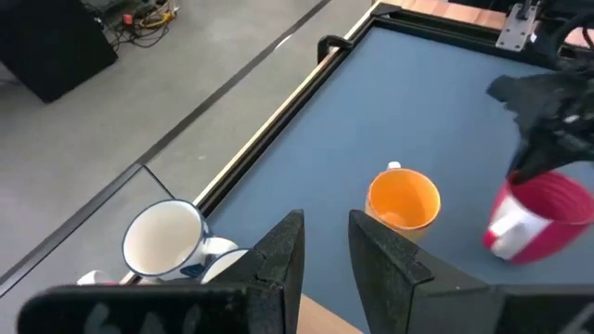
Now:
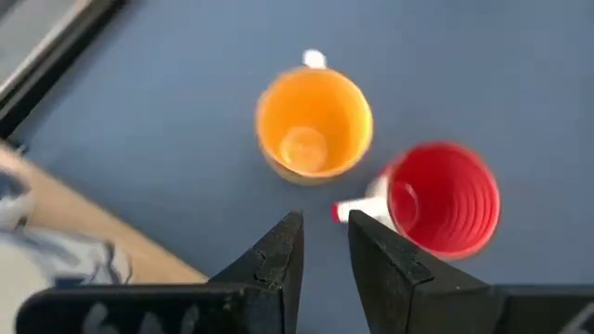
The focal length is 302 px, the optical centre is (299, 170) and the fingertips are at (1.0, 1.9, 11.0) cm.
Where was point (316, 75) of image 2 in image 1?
[398, 171]
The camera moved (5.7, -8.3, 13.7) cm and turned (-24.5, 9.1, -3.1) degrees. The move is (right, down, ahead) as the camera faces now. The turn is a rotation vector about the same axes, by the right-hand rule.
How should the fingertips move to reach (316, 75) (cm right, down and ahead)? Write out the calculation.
Match in image 1: (398, 171)
Lens distortion: small
With the camera's turn undone = (398, 171) rotated by (24.5, -9.1, 3.1) degrees = (356, 41)
Shift in x = 356 - 316 = 40 px
Pixels from centre = 356 - 299 = 57 px
Depth = (focal length * move right - pixels from centre * move ahead) / shift = (302 * 5.7 - 57 * 13.7) / 40 = (1721.4 - 780.9) / 40 = 940.5 / 40 = 23.5 cm
Right of the camera = (x - centre x) * depth / focal length = (316 - 299) * 23.5 / 302 = 1.3 cm
Down from the camera = (y - centre y) * depth / focal length = (75 - 170) * 23.5 / 302 = -7.4 cm
From the fingertips = (right, down, depth) - fingertips = (1.3, -7.4, 23.5) - (1.0, 1.9, 11.0) = (0.3, -9.3, 12.5) cm
Is that point where the fingertips would close? no
